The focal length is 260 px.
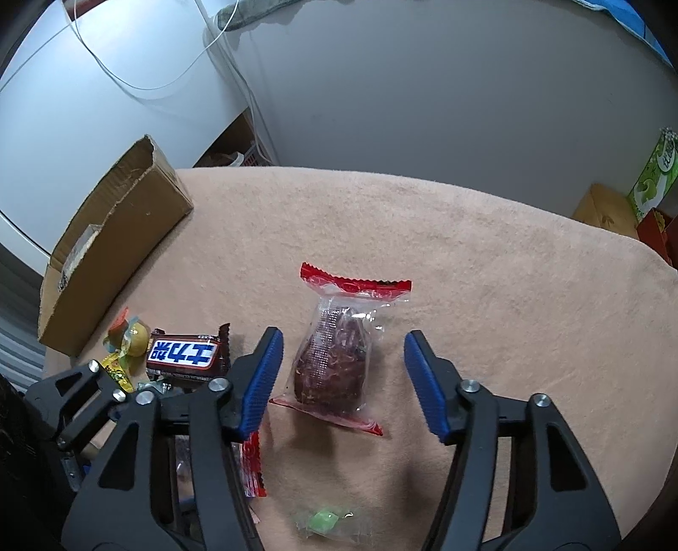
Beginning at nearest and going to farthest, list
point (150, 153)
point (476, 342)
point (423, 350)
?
point (423, 350), point (476, 342), point (150, 153)

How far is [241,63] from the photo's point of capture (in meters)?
0.488

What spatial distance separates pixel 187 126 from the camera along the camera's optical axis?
47.4 cm

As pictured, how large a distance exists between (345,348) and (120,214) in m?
0.214

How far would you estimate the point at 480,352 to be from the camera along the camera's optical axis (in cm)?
11.5

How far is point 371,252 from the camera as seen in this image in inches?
6.11

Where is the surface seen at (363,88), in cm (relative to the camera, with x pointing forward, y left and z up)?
(48.2, -5.2, 40.1)

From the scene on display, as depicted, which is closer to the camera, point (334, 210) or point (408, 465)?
point (408, 465)

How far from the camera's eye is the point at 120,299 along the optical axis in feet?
0.643

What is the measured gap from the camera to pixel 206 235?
0.652ft

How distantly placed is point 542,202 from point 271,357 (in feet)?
2.427

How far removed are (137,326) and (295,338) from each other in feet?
0.435

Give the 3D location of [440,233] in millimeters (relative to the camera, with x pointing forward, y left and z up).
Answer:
(151, -61, 22)

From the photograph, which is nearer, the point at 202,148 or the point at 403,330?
the point at 403,330

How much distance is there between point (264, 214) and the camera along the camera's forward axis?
0.629 feet

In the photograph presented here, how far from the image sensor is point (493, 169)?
0.528 metres

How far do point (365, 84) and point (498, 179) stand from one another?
1.289 feet

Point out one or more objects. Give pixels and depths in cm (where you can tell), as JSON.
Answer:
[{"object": "green carton", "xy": [655, 178]}, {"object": "pink cloth", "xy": [466, 254], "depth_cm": 14.1}, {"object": "green wrapped candy", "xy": [322, 521]}, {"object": "open cardboard box", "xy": [119, 246], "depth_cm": 17.5}]
